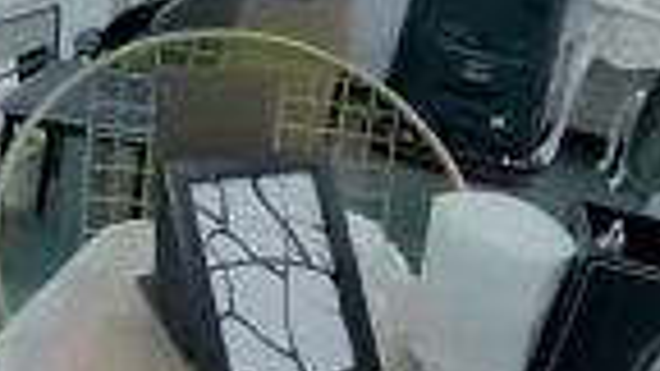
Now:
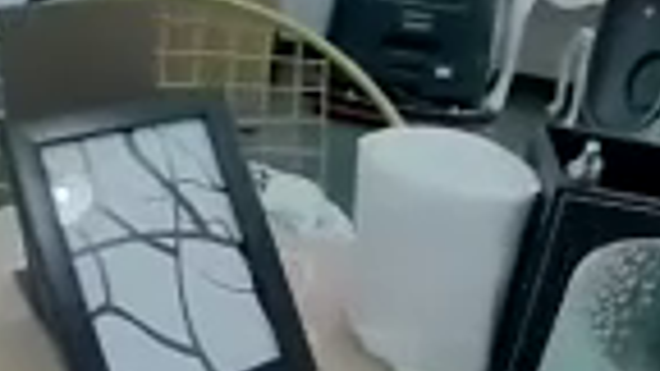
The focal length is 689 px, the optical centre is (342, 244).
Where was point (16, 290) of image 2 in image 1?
[139, 290]
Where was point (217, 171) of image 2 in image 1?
[319, 214]
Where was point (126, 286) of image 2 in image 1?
[245, 297]
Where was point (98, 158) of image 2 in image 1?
[231, 193]
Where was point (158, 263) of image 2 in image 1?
[270, 282]
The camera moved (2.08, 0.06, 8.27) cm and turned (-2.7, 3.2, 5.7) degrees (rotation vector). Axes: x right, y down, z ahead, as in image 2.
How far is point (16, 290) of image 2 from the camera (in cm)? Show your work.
Match in image 1: (139, 290)
Lens distortion: too large to triangulate
Estimated depth ~ 36.1 cm
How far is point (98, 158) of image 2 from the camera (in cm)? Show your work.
Match in image 1: (231, 193)
Lens distortion: too large to triangulate
Estimated depth ~ 29.0 cm
